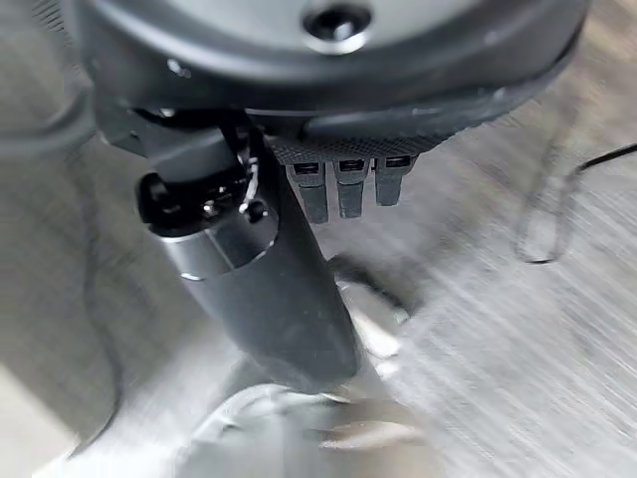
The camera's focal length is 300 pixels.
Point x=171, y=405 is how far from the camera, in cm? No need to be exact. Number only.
63
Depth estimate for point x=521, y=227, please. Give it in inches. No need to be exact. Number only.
23
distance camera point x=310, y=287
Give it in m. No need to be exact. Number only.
0.08
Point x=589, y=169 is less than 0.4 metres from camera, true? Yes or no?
no
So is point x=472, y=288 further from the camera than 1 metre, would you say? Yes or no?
no
